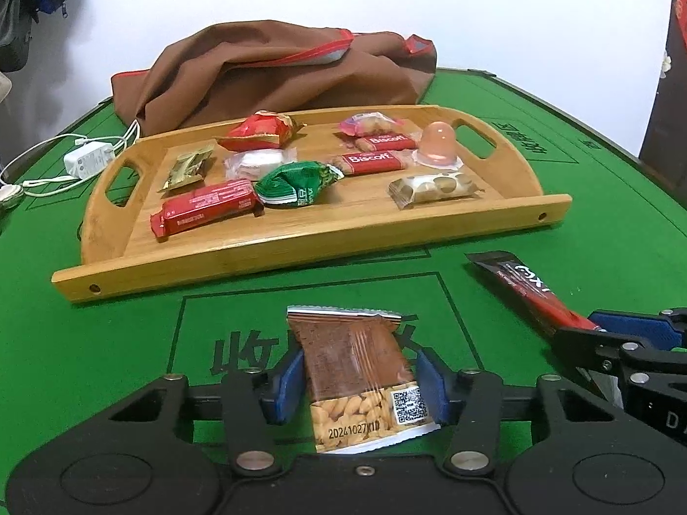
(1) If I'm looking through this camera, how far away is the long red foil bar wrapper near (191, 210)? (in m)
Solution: 0.228 m from the camera.
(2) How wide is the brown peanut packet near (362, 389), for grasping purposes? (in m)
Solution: I'd say 0.042 m.
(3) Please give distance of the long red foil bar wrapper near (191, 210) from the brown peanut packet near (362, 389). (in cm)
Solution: Close to 17.2 cm.
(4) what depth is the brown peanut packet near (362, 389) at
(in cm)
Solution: Around 13.8 cm.
